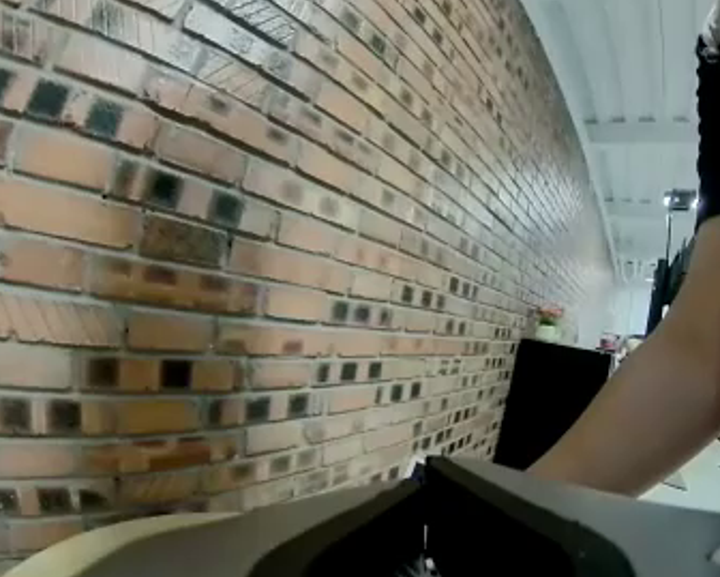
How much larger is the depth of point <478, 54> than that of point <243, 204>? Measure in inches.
approx. 15.0 inches

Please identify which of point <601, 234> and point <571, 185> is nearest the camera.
point <571, 185>

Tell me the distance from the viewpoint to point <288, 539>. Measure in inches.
approx. 2.7 inches

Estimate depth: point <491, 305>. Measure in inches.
approx. 44.7 inches

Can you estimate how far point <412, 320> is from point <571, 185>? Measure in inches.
approx. 69.3 inches

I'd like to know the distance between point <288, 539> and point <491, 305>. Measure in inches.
approx. 46.6 inches

